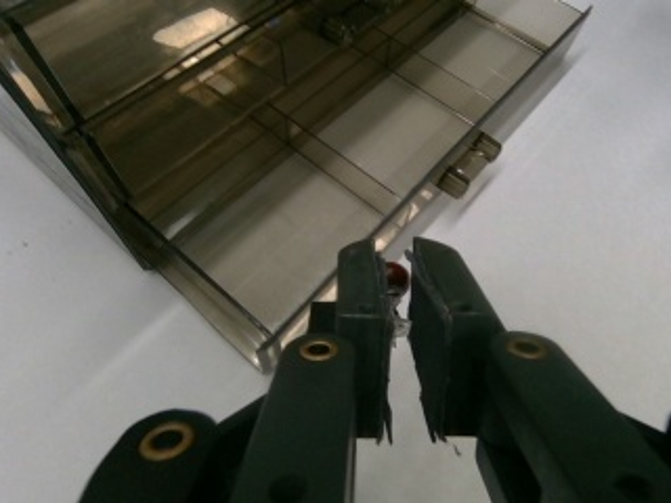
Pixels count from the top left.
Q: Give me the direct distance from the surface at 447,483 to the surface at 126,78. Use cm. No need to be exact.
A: 15 centimeters
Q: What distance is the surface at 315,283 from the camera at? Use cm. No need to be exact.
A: 17 centimeters
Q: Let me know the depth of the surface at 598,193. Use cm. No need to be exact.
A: 20 centimeters
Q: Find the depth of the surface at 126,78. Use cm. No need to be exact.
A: 12 centimeters
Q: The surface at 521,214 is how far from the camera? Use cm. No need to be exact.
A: 19 centimeters
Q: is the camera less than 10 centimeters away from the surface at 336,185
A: No
